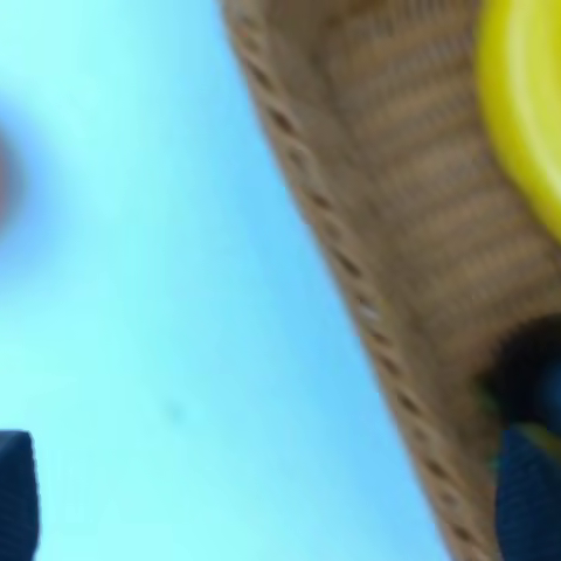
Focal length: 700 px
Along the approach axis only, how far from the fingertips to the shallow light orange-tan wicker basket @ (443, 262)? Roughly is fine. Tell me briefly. About 0.18 m, forward only.
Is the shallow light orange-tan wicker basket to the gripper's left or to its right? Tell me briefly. Right!
